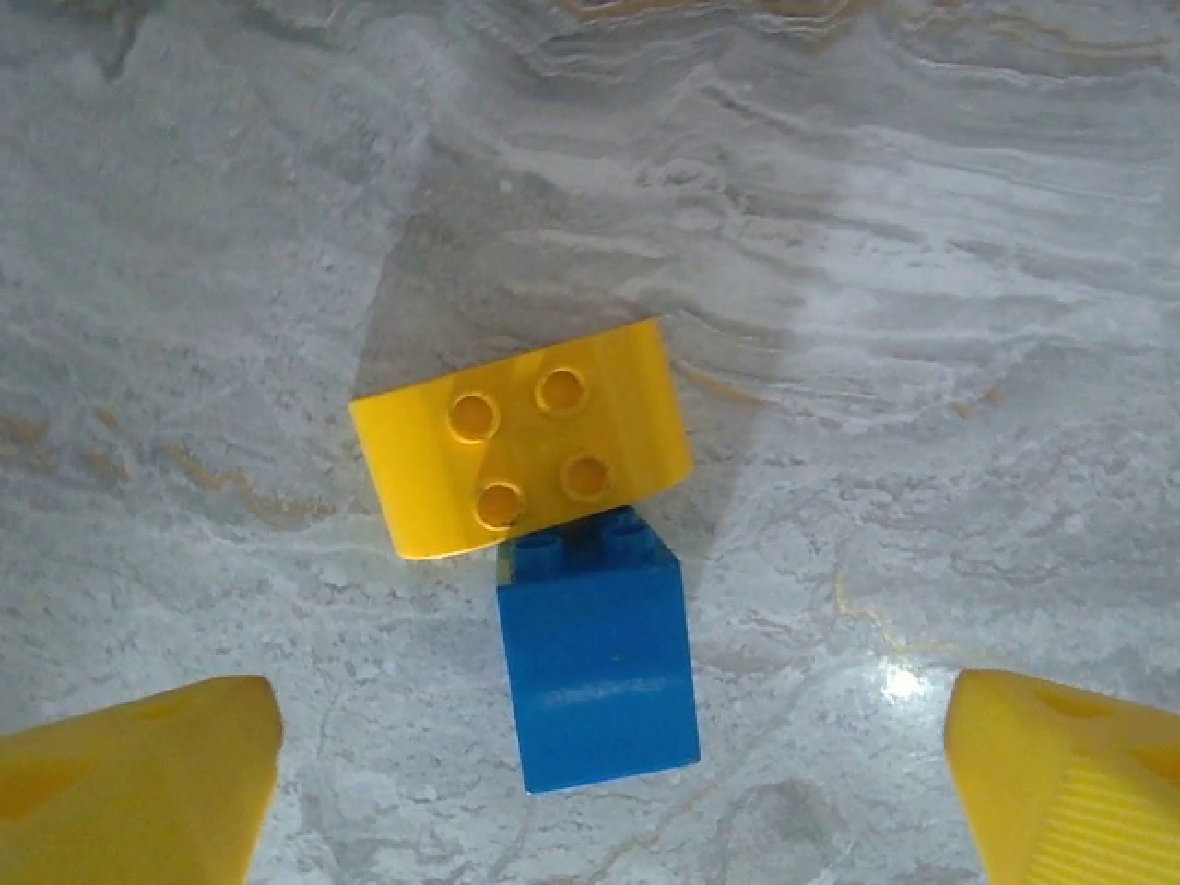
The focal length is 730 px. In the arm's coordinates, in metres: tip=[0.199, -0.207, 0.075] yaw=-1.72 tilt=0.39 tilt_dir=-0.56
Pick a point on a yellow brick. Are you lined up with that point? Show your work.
Yellow brick: at (524, 437)
Going straight down, the gripper lands at: (579, 635)
Error right in the picture ≈ -0.008 m
Error up in the picture ≈ 0.033 m
Picture right, in the arm's axes = (cos(yaw), sin(yaw)) = (cos(-1.72), sin(-1.72)) = (-0.149, -0.989)
Picture up, in the arm's axes = (-sin(yaw), cos(yaw)) = (0.989, -0.149)
Move = error right * picture right + error up * picture up = -0.008 * (-0.149, -0.989) + 0.033 * (0.989, -0.149) = (0.034, 0.003) m
New position = tip + move = (0.199, -0.207) + (0.034, 0.003) = (0.233, -0.204) m
Length of the move = sqrt(0.034^2 + 0.003^2) = 0.034 m
Lined up (within 0.02 m)? 0.034 >= 0.02, so no
